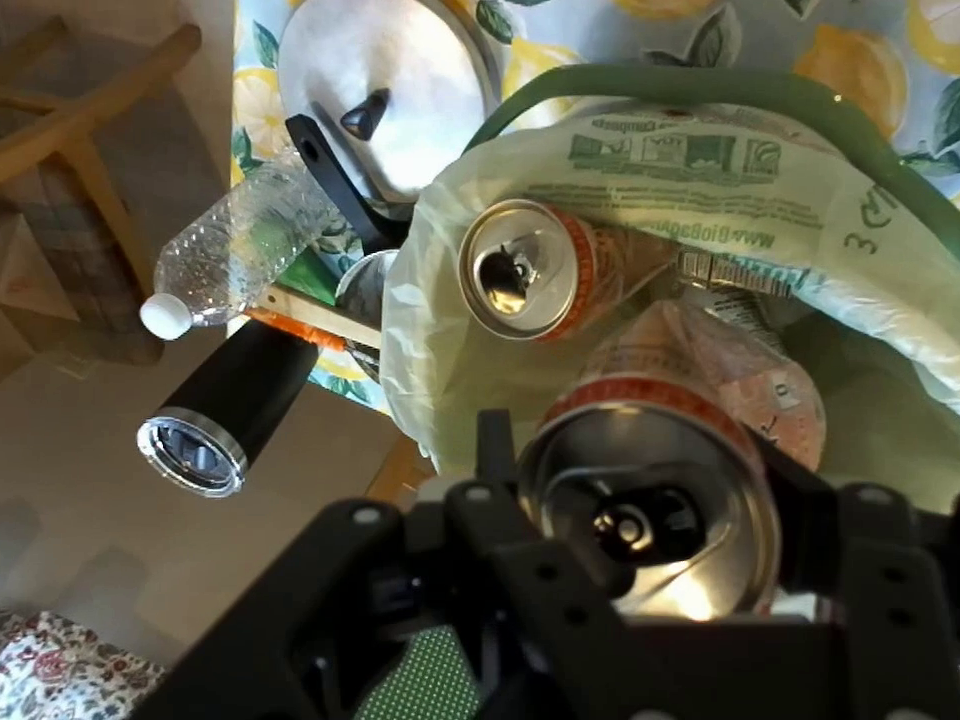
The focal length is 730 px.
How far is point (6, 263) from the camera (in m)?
1.173
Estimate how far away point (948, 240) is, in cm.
35.8
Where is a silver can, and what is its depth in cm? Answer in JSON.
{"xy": [541, 273], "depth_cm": 28.4}
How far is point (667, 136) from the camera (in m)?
0.298
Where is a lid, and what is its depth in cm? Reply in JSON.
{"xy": [163, 311], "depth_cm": 44.9}
